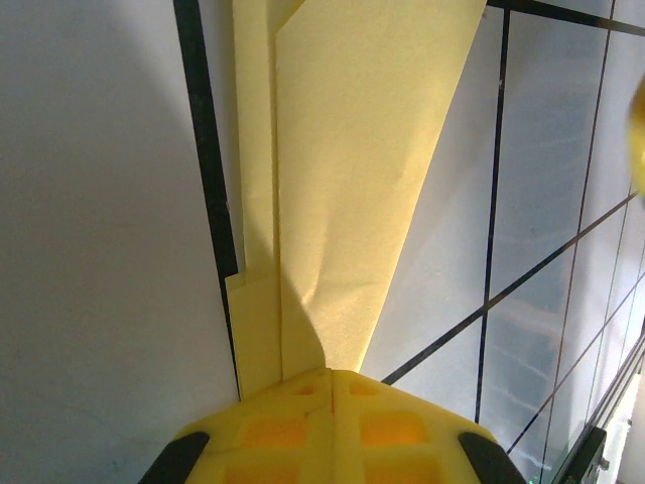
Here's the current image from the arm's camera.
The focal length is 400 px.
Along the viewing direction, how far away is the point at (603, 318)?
29.8 centimeters
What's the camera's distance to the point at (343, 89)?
7.8 centimeters
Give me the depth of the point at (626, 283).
33.3 centimeters
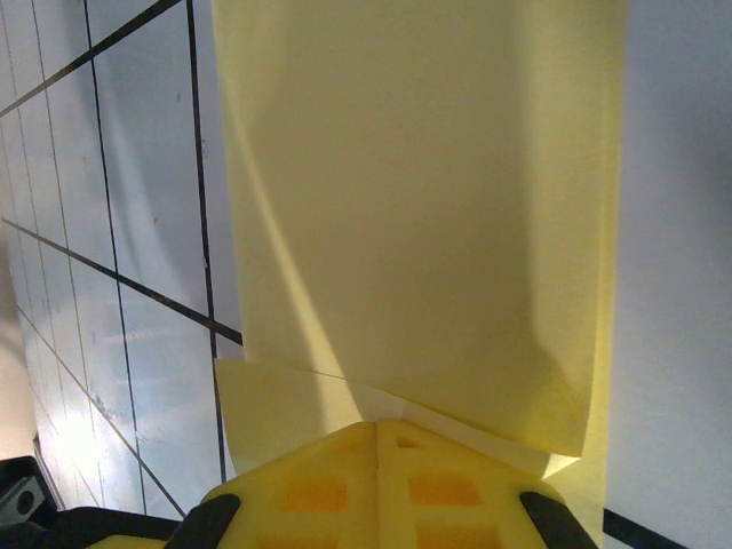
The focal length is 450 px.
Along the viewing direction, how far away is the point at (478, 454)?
7.4 centimeters
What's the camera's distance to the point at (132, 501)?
26.7 centimeters
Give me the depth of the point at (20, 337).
58.0 centimeters
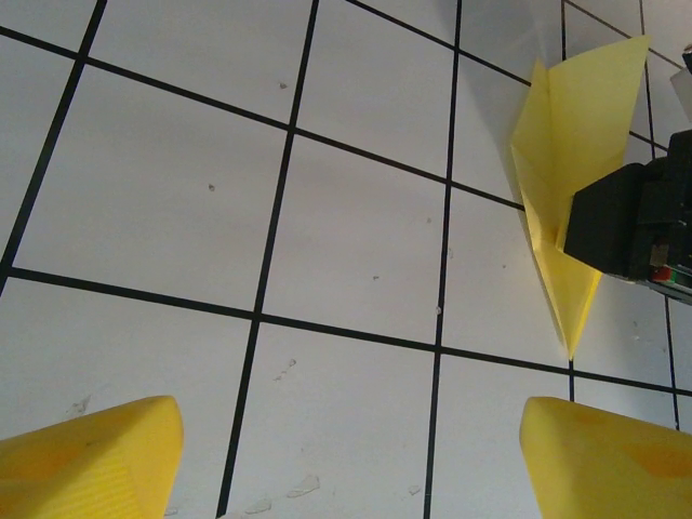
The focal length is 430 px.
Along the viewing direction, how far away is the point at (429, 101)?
26.7 centimeters
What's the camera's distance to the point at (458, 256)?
25.0 centimeters
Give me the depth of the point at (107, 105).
19.1 centimeters
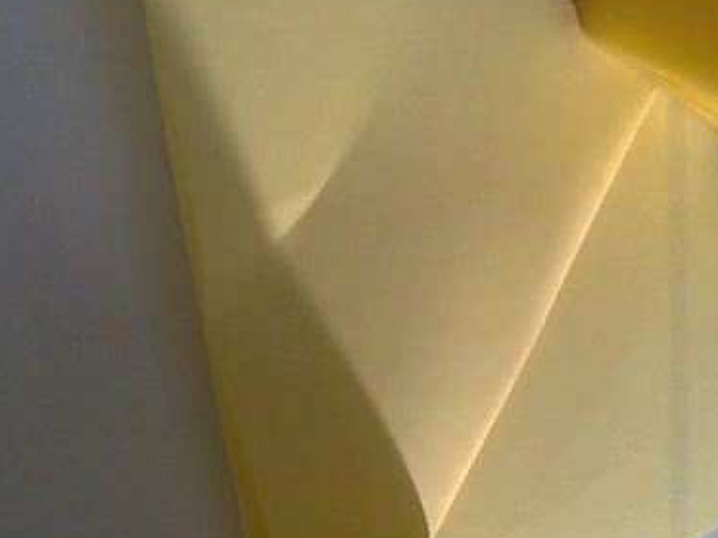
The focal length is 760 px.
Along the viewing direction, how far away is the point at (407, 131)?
8.6 centimeters
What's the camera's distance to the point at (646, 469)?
11.1 centimeters
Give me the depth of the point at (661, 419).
11.2 centimeters
